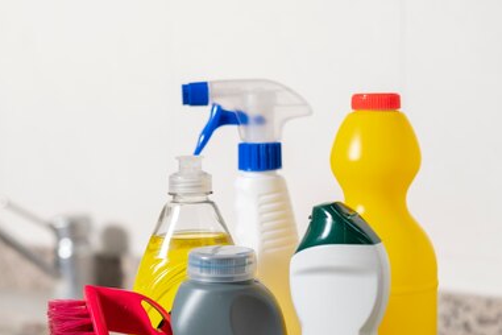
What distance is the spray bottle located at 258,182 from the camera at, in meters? 1.26 m
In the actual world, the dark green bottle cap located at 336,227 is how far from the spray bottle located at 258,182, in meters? 0.12 m
